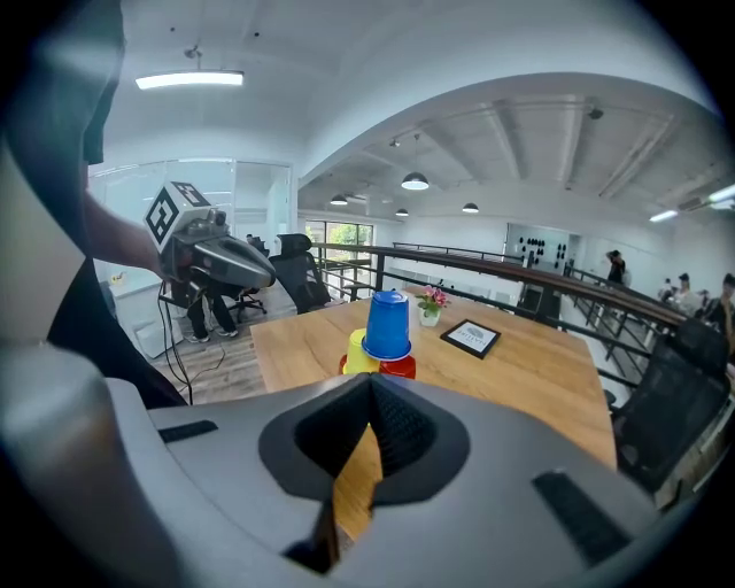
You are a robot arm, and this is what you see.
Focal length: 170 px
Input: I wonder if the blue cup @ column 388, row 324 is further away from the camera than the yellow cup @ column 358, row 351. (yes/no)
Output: No
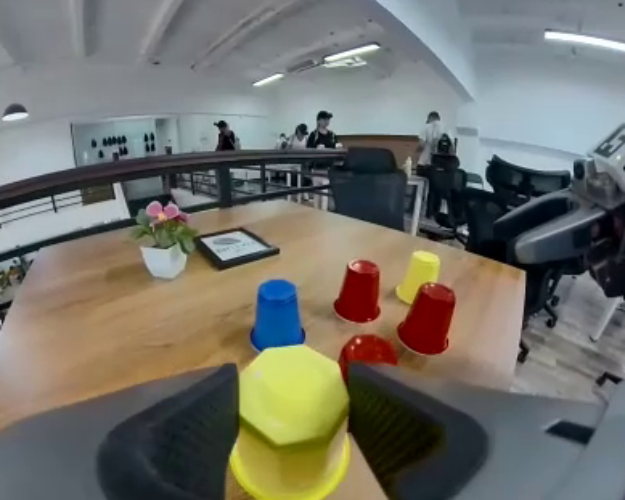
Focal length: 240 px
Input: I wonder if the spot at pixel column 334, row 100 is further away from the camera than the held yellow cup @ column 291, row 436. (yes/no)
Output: Yes
